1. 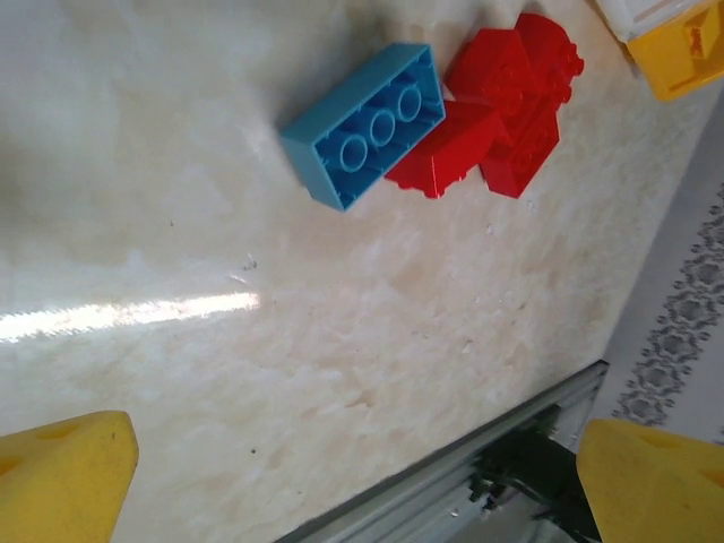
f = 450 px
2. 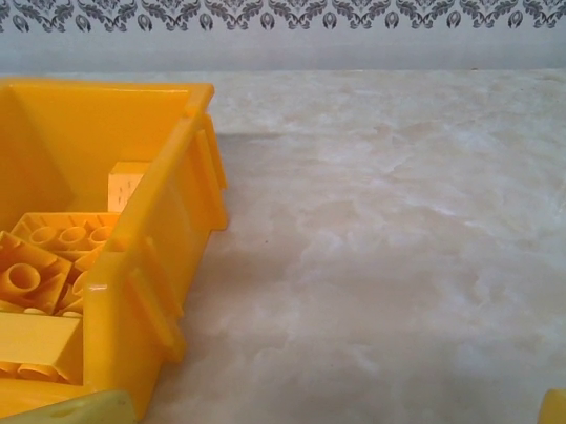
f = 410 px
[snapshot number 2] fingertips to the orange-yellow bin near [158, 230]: 112 mm
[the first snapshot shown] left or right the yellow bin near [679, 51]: right
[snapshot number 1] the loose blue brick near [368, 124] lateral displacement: right: 3 mm
